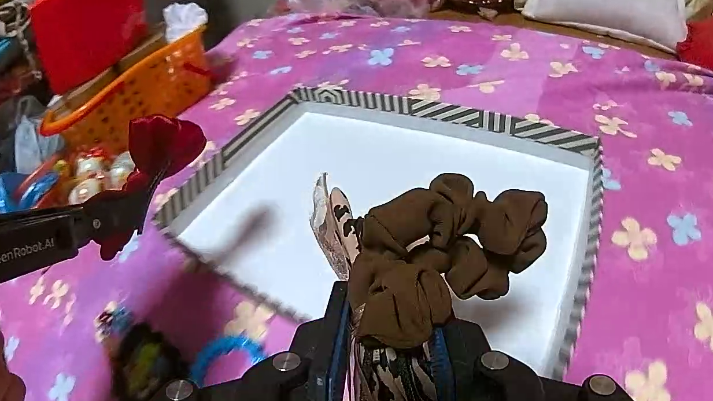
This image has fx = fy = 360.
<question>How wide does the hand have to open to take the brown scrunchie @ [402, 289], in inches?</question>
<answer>The brown scrunchie @ [402, 289] is approximately 1.7 in in width.</answer>
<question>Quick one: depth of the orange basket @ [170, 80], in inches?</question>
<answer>The camera sees the orange basket @ [170, 80] at a depth of 18.4 in.</answer>
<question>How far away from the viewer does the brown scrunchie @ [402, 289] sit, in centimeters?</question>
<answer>The brown scrunchie @ [402, 289] appears at a camera distance of 10.0 cm.</answer>
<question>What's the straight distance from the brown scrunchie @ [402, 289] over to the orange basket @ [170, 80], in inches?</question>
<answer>Between the brown scrunchie @ [402, 289] and the orange basket @ [170, 80], the distance is 21.5 in.</answer>
